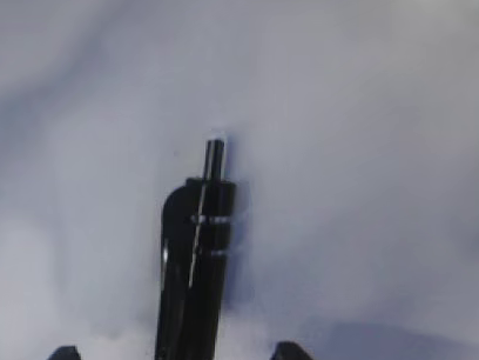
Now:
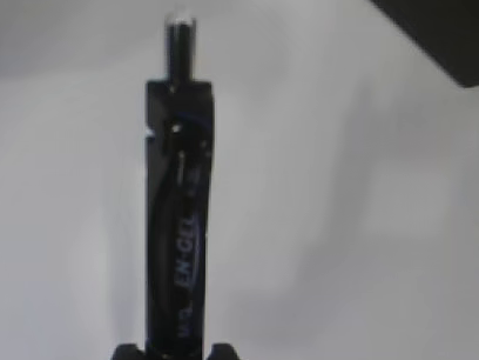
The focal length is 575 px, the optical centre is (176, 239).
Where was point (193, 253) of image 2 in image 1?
moved
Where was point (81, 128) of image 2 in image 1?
out of view
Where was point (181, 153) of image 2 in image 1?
moved
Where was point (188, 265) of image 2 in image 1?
moved
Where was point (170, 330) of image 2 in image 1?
moved
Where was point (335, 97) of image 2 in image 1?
out of view
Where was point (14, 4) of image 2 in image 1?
out of view
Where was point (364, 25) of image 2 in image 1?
out of view
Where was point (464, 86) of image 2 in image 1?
out of view
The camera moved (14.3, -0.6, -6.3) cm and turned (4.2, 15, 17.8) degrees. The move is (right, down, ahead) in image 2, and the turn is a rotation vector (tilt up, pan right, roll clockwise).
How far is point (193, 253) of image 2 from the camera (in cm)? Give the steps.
Same point in image 1: it moved, so can't triangulate
Estimated depth ≈ 10.0 cm
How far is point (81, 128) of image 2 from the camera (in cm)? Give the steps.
Same point in image 1: out of view, so can't triangulate
Estimated depth ≈ 21.9 cm
